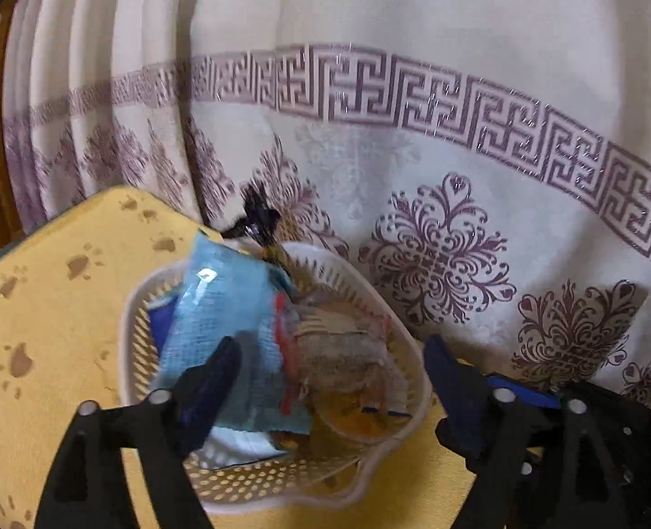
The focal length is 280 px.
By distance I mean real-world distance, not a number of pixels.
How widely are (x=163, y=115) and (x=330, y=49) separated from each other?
21.9 cm

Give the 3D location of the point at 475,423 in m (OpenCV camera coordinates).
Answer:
(0.044, 0.047, 0.065)

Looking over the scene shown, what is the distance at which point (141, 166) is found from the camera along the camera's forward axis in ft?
1.24

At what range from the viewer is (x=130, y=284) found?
0.805 feet

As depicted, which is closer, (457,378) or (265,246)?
(457,378)

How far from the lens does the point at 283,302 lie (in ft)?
0.46

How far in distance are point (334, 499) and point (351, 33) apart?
0.774 feet

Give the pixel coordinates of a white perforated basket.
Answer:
(261, 501)

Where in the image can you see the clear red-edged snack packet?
[343, 346]

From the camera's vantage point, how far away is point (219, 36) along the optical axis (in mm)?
193

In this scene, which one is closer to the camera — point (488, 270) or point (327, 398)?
point (327, 398)

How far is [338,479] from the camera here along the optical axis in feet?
0.49

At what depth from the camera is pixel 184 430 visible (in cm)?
6.3

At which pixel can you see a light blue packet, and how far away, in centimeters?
(224, 309), 11.8 centimeters

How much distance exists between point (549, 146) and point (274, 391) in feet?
0.68

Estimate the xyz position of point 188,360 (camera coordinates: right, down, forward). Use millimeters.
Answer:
(-57, 40, 102)

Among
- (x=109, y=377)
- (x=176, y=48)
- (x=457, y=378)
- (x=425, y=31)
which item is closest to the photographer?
(x=457, y=378)

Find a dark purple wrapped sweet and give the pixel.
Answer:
(256, 223)

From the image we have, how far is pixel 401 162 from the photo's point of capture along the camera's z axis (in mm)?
185

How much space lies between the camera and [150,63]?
0.20 meters

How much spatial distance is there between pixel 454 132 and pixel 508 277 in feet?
0.39
